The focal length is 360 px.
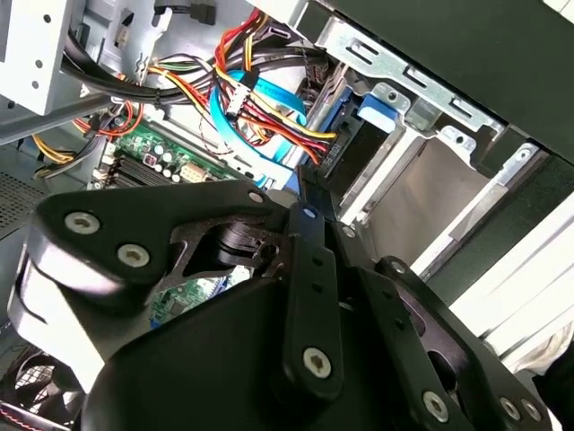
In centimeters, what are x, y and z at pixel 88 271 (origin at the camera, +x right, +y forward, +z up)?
(-3.7, 6.5, -1.1)

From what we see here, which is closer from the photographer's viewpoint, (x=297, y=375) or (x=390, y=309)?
(x=297, y=375)

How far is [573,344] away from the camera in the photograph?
2.064 ft

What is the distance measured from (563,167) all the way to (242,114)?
134mm

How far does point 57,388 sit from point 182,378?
345 millimetres

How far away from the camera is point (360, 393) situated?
0.071 meters

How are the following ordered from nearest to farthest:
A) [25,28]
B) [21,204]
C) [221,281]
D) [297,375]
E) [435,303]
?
[297,375]
[435,303]
[25,28]
[21,204]
[221,281]

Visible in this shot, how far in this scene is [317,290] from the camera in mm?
86

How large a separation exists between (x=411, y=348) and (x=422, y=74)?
0.103 metres

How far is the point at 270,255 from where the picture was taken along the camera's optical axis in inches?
4.45

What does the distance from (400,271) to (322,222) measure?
0.032 metres

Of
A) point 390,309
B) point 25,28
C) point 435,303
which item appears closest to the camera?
point 390,309

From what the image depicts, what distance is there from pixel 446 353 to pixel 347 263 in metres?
0.036

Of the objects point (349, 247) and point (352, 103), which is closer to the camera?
point (349, 247)

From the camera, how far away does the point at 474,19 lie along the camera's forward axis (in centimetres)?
12.0

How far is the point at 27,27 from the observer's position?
14.7 cm

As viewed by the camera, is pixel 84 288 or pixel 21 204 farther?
pixel 21 204

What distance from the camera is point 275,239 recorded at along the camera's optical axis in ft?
0.376

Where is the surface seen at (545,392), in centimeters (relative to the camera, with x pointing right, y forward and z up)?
(50.8, 68.7, -35.0)

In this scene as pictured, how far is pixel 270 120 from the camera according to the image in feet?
0.520

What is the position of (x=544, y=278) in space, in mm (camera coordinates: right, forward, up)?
(266, 361, -67)

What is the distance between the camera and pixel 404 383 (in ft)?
0.221

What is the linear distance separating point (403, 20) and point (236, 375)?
124mm
